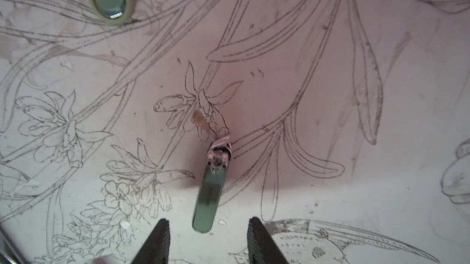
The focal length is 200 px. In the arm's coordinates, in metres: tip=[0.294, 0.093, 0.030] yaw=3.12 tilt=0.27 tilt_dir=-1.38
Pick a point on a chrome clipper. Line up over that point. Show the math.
Chrome clipper: at (3, 259)
Where the gripper would land: (211, 208)
Gap right in the image ~ -0.130 m
Gap up in the image ~ -0.039 m
Image right, in the arm's axes = (cos(yaw), sin(yaw)) = (cos(3.12), sin(3.12)) = (-1.000, 0.022)
Image up, in the arm's axes = (-sin(yaw), cos(yaw)) = (-0.022, -1.000)
Move = gap right * image right + gap up * image up = -0.130 * (-1.000, 0.022) + (-0.039) * (-0.022, -1.000) = (0.131, 0.036) m
New position = tip + move = (0.294, 0.093) + (0.131, 0.036) = (0.425, 0.129) m
Length of the move = sqrt(0.131**2 + 0.036**2) = 0.136 m
Lined up to begin with (within 0.02 m)? 0.136 >= 0.02, so no
